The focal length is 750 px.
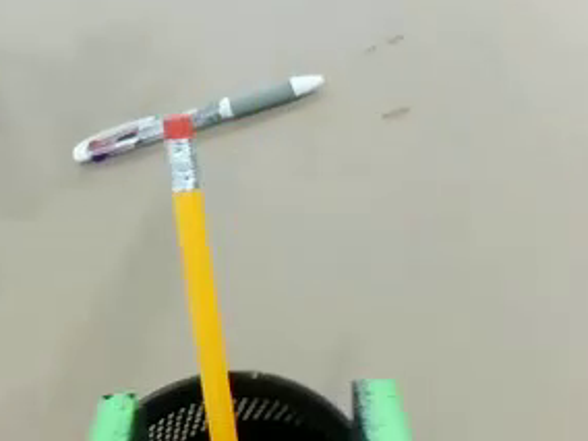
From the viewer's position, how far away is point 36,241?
37.7cm

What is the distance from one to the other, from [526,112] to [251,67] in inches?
6.13

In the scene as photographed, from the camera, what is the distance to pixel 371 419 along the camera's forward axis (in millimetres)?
136

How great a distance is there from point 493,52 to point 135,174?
19.8 cm

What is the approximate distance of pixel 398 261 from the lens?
0.313 meters

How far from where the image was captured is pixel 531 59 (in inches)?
14.45

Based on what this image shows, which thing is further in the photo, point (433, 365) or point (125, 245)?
point (125, 245)

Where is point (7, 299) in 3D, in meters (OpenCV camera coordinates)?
(-0.144, 0.039, 0.357)

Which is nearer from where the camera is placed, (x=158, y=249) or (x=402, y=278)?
(x=402, y=278)

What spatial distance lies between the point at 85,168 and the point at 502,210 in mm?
222

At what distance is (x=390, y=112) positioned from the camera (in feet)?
1.204

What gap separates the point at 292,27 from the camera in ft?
1.408

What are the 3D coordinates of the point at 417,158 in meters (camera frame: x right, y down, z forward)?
(0.057, -0.029, 0.345)

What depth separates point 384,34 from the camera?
406 mm

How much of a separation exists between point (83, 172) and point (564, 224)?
0.819ft

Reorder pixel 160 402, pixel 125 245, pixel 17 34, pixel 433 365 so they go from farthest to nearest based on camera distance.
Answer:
1. pixel 17 34
2. pixel 125 245
3. pixel 433 365
4. pixel 160 402

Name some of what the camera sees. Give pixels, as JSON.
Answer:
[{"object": "orange pencil", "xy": [206, 350]}]

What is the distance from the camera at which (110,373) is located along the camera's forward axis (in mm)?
315
